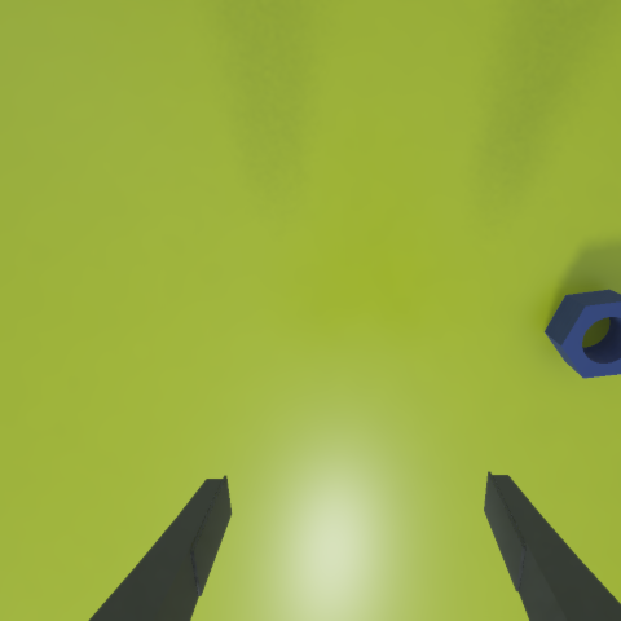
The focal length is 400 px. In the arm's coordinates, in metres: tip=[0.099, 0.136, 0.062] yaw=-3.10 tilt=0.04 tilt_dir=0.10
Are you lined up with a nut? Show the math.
Nut: pixel (616, 342)
Where the gripper would land: (361, 384)
Error right in the image ≈ 0.132 m
Error up in the image ≈ 0.030 m
Image right, in the arm's axes = (cos(yaw), sin(yaw)) = (cos(-3.10), sin(-3.10)) = (-0.999, -0.042)
Image up, in the arm's axes = (-sin(yaw), cos(yaw)) = (0.042, -0.999)
Move = error right * image right + error up * image up = 0.132 * (-0.999, -0.042) + 0.030 * (0.042, -0.999) = (-0.131, -0.036) m
Goal = tip + move = (0.099, 0.136) + (-0.131, -0.036) = (-0.032, 0.100) m
Length of the move = sqrt((-0.131)^2 + (-0.036)^2) = 0.136 m
Lined up (within 0.02 m)? 0.136 >= 0.02, so no
